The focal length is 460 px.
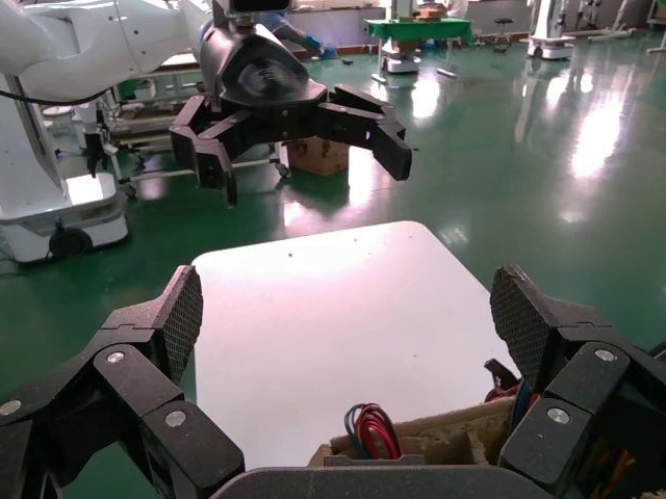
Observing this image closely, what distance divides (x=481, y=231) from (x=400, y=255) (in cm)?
164.7

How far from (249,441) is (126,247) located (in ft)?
6.860

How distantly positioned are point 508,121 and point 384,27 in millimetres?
2166

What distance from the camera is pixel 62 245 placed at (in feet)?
7.319

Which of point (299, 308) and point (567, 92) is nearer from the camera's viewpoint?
point (299, 308)

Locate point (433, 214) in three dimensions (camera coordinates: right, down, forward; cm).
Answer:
(58.4, -20.3, 268.9)

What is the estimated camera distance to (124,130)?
306.8 cm

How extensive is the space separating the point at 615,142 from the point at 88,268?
3.841m

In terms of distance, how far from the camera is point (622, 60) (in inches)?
244.95

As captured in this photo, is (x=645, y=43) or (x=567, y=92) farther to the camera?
(x=645, y=43)

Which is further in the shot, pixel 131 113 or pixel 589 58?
pixel 589 58

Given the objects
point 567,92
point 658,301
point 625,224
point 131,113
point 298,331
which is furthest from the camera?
point 567,92

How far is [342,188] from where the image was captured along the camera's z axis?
3023 millimetres

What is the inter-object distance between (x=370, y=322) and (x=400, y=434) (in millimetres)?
495

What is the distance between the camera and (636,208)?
272.7 cm

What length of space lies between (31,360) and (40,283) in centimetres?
56.2

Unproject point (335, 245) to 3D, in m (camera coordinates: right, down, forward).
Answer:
(0.004, -0.008, 1.059)

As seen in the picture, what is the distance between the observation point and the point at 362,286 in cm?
92.7

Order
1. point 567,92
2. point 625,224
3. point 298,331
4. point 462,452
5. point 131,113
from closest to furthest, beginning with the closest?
point 462,452
point 298,331
point 625,224
point 131,113
point 567,92

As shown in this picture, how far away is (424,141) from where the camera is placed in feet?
12.292

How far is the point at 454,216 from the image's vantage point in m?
2.669

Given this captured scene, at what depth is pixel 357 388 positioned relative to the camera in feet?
2.311

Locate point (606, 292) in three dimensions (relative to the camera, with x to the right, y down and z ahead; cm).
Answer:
(121.3, 19.3, 205.6)
